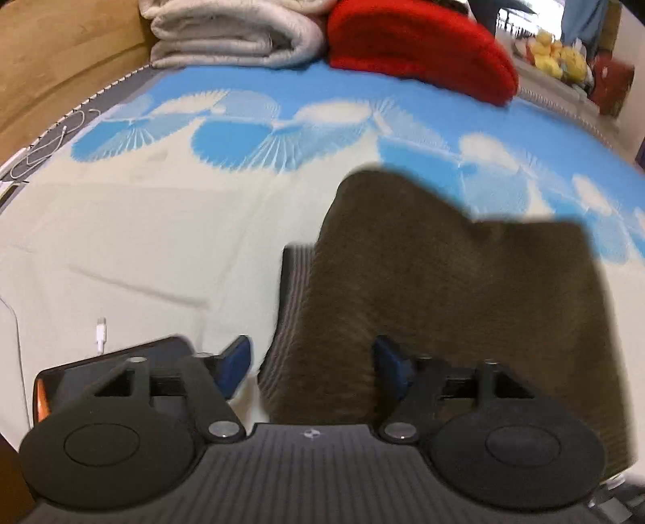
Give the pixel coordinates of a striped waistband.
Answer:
[294, 290]

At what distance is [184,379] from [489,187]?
456mm

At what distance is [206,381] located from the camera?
0.082 meters

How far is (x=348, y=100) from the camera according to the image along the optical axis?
1.756 ft

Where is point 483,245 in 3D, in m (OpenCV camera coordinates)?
(0.131, -0.019, 0.208)

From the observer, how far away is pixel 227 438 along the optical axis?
55mm

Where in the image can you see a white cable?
[100,334]

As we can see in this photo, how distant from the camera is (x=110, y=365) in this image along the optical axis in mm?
185

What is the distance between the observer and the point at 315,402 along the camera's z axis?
113 mm

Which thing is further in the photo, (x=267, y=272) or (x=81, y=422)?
(x=267, y=272)

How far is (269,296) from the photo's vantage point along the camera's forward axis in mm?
246

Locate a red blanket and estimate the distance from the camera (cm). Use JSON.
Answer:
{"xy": [419, 44], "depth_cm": 59.4}

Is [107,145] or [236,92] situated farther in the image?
[236,92]

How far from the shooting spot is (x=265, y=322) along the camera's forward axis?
0.232m

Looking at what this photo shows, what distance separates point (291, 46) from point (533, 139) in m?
0.674

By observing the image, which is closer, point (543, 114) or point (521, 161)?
point (521, 161)

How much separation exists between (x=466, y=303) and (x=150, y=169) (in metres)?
0.405

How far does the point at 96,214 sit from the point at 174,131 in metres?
0.211

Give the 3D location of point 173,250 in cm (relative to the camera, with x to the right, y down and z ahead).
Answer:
(-13.8, -1.9, 27.1)

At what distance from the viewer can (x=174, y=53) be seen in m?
0.684

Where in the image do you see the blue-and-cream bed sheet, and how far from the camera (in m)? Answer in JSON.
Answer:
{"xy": [141, 233], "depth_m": 0.283}
